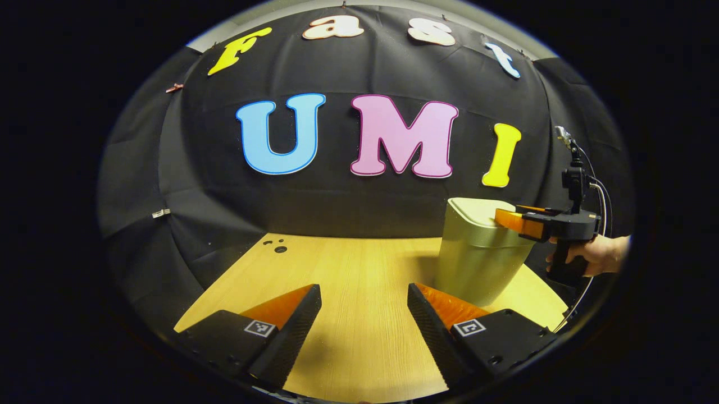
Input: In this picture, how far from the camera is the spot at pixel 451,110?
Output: The camera is 18.5 in from the spot at pixel 451,110.
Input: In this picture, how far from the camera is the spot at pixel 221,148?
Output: The camera is 19.6 in from the spot at pixel 221,148.
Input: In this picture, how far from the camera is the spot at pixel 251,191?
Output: The camera is 23.1 in from the spot at pixel 251,191.
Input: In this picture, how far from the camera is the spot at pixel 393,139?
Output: The camera is 20.5 in from the spot at pixel 393,139.
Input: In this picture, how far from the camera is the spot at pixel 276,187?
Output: The camera is 23.2 in from the spot at pixel 276,187.
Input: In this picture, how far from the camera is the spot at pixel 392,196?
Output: The camera is 24.3 in from the spot at pixel 392,196.
